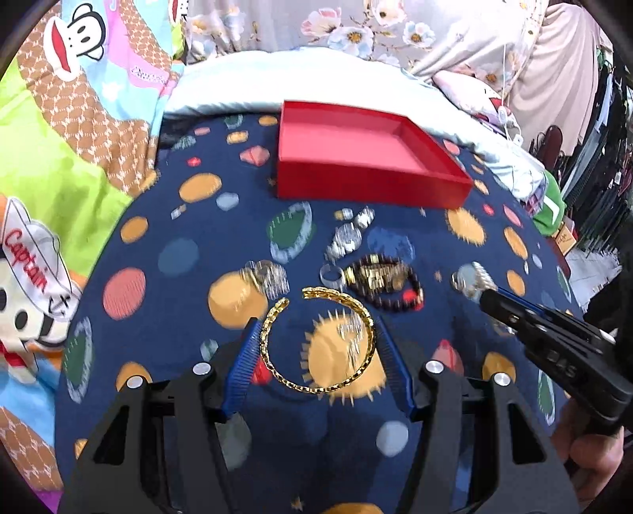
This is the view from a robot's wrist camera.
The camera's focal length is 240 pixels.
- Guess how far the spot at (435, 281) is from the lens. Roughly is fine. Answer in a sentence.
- The estimated depth of the spot at (435, 281) from the camera is 9 in.
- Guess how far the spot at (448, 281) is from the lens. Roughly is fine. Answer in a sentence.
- The estimated depth of the spot at (448, 281) from the camera is 9 in.
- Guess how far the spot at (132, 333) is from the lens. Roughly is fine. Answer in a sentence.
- The estimated depth of the spot at (132, 333) from the camera is 6 in.
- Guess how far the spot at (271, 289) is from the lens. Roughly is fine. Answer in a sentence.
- The estimated depth of the spot at (271, 289) from the camera is 7 in.
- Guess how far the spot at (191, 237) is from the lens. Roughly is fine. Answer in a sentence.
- The estimated depth of the spot at (191, 237) from the camera is 8 in.
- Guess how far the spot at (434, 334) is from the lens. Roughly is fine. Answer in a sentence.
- The estimated depth of the spot at (434, 334) from the camera is 7 in.
